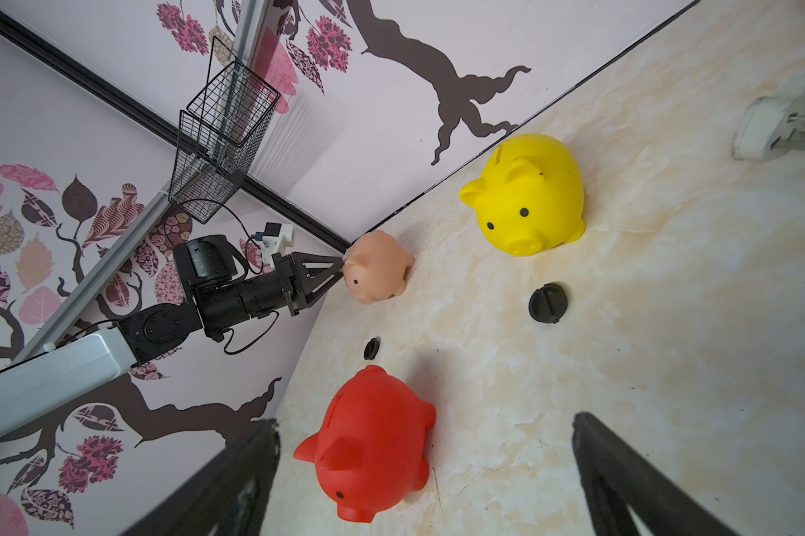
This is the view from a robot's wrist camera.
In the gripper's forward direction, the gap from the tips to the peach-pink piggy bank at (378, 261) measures 39.4 centimeters.
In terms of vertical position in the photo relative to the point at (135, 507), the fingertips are further up.
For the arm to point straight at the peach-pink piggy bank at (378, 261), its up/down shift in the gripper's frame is 14.0 centimeters down.
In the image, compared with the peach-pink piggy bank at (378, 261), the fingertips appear lower.
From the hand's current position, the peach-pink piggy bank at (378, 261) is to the left.
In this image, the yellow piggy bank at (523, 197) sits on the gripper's right.
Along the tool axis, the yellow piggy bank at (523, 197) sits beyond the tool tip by 19.8 centimeters.
